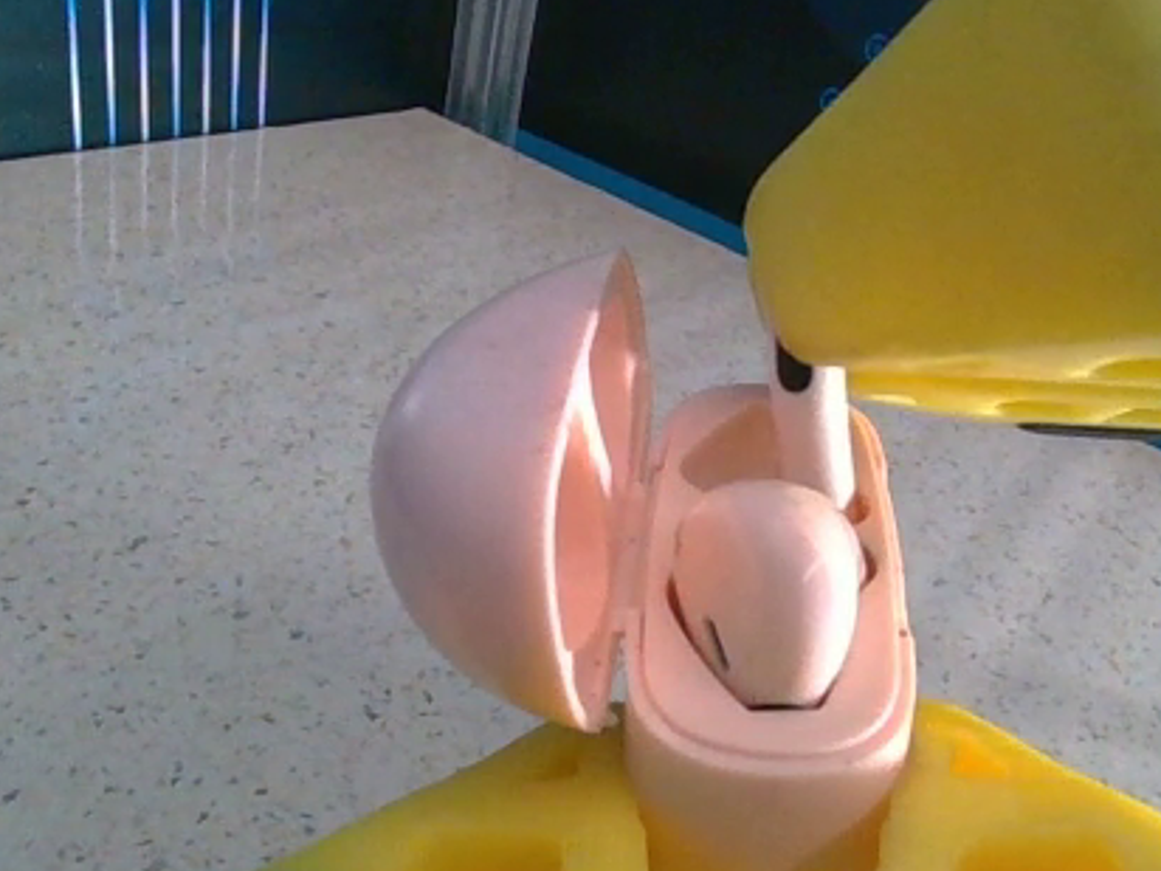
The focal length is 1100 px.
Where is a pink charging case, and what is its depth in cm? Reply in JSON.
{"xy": [525, 503], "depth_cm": 6.6}
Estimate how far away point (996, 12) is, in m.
0.074
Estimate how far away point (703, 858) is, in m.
0.072
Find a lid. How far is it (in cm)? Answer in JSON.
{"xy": [511, 435], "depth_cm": 7.1}
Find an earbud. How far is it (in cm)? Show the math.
Pixel: (767, 559)
Edge pixels: (766, 480), (766, 706)
Apparent span = 706 - 480 = 226 px
Real span ≈ 1.5 cm
Distance = focal length × real span / apparent span = 1100 × 1.5 / 226 = 7.3 cm
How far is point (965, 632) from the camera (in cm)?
38.9
